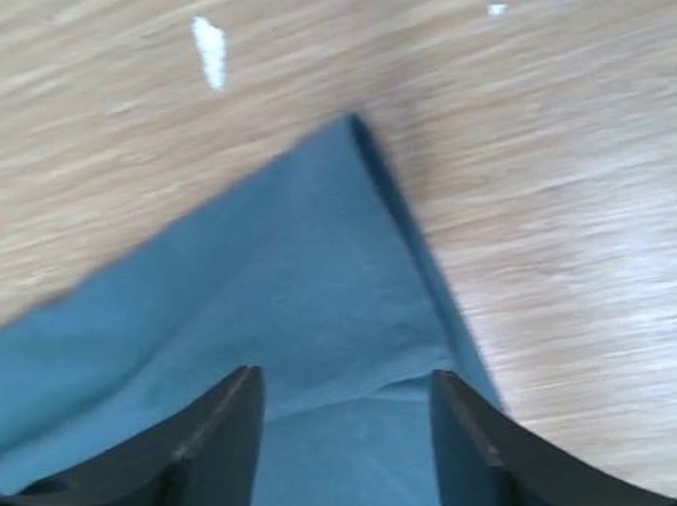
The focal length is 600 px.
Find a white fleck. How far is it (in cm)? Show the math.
Location: (209, 39)
Endpoints: (203, 16), (223, 86)
Size in the image = √((223 − 203)² + (86 − 16)²) = 73 px
Real size ≈ 2.9 cm
Depth = focal length × real size ÷ size in the image = 600 × 2.9 ÷ 73 = 23.8 cm
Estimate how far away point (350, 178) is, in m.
0.252
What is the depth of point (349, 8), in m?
0.236
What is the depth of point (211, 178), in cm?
26.8
